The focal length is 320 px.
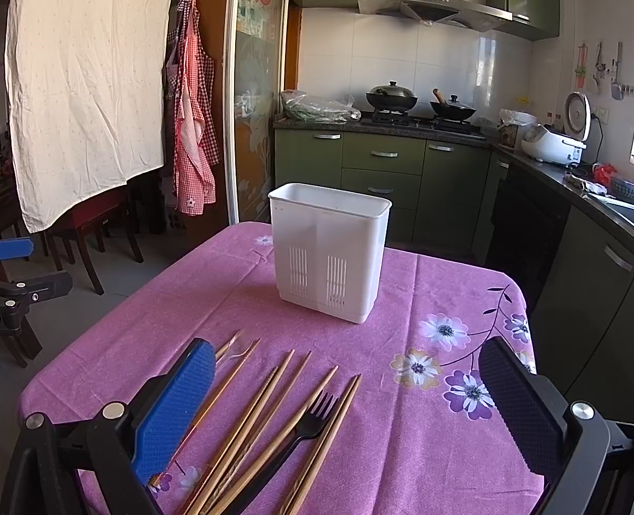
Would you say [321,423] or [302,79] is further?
[302,79]

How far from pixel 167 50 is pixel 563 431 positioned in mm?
1584

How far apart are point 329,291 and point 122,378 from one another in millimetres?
290

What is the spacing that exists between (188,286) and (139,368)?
178 mm

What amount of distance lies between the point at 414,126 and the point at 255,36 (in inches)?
40.93

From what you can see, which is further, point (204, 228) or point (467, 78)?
point (467, 78)

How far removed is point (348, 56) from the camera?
1.948m

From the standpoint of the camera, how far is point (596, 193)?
826mm

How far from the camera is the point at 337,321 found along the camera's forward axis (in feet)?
1.415

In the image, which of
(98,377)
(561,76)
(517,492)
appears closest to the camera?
(517,492)

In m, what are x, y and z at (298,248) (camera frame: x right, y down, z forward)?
(-0.023, -0.011, 0.406)

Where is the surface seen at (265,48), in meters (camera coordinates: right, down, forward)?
(-0.302, -1.126, 1.473)

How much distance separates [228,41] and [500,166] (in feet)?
4.768

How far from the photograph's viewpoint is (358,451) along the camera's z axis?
26.4cm

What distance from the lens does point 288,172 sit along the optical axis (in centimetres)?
190.1

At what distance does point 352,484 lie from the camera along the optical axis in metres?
0.233

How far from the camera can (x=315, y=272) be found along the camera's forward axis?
412 millimetres

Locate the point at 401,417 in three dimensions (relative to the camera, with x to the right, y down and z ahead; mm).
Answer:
(84, 164, 295)

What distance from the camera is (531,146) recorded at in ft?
4.089

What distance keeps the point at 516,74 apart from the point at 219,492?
2669mm

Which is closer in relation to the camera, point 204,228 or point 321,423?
point 321,423

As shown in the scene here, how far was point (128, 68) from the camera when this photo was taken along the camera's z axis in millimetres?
907

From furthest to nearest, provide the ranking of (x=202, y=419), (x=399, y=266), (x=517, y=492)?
(x=399, y=266)
(x=202, y=419)
(x=517, y=492)
